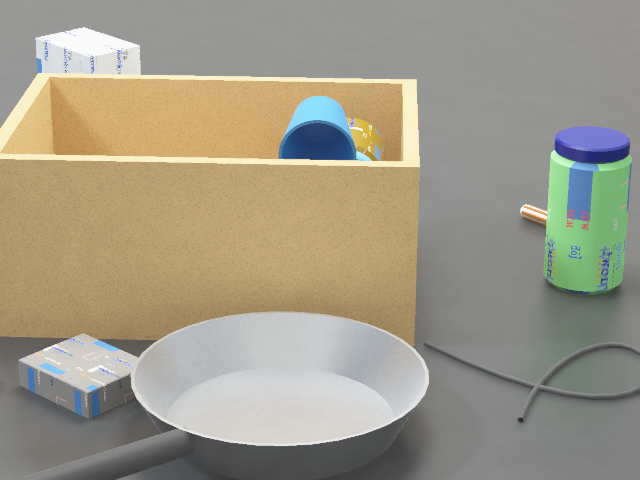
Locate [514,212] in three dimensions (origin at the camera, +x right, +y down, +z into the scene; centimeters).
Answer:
(20.9, -3.0, 182.7)

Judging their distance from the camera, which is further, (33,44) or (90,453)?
(33,44)

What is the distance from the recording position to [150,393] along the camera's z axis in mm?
1375

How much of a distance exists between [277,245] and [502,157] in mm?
574

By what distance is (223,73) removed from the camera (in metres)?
2.305

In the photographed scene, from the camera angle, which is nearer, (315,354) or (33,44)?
(315,354)

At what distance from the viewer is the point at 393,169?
145.6 centimetres

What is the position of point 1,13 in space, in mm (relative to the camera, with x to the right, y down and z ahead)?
(-487, -346, 2595)

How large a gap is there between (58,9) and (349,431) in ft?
4.667

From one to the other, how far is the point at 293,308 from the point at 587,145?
318 millimetres

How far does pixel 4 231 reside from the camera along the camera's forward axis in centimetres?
149.3

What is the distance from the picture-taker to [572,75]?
7.568 feet

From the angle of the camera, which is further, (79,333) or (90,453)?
(79,333)

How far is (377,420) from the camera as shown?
1380 millimetres

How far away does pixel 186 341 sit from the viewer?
1441 mm

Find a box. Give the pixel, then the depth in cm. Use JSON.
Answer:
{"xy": [80, 375], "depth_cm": 140.4}

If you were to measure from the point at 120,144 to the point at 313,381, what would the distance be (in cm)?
40.2

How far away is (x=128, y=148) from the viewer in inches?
67.74

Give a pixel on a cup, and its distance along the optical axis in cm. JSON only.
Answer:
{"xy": [318, 134], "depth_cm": 160.9}
